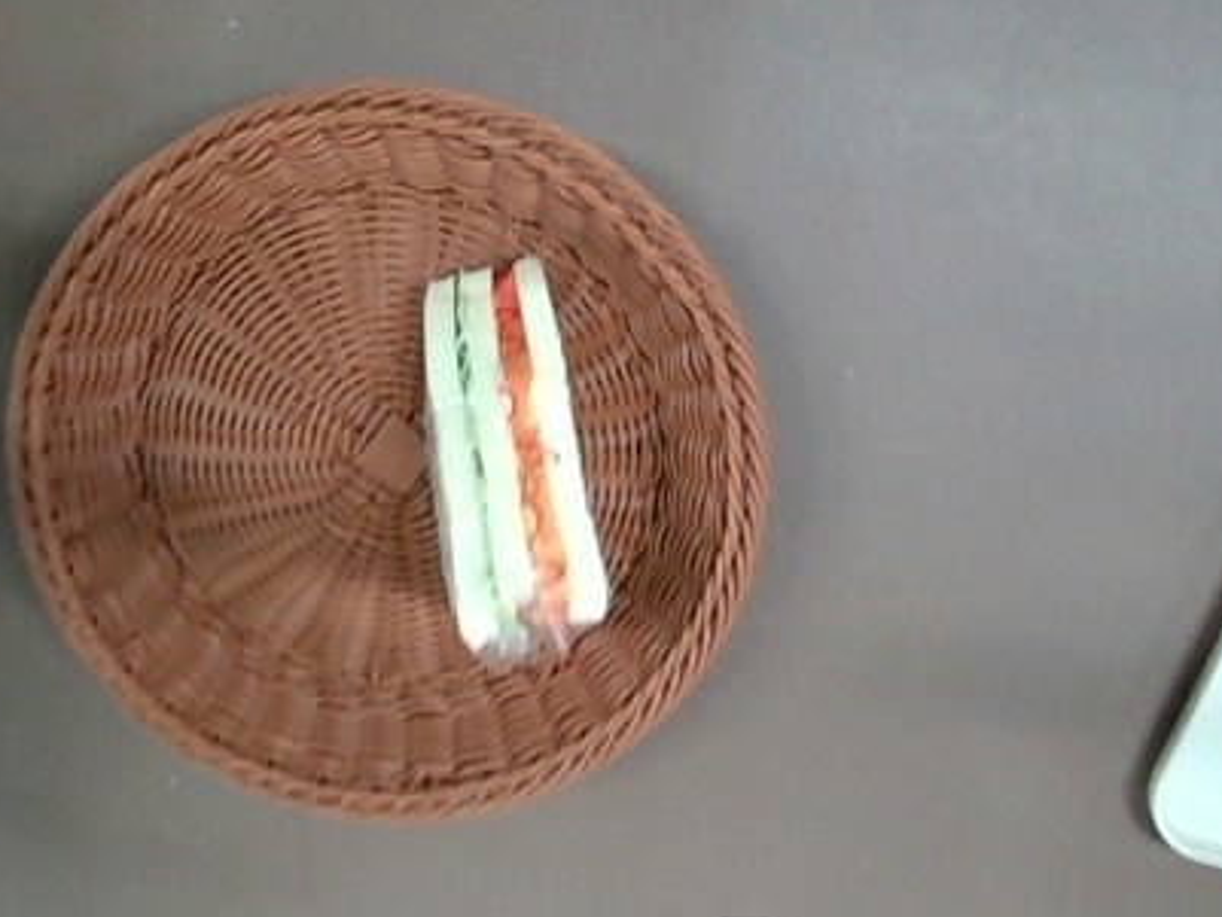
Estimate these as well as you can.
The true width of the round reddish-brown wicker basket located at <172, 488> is 28.9 centimeters.
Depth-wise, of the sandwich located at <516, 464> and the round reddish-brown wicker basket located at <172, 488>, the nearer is the sandwich.
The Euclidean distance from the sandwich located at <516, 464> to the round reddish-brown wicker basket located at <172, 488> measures 16.8 centimeters.
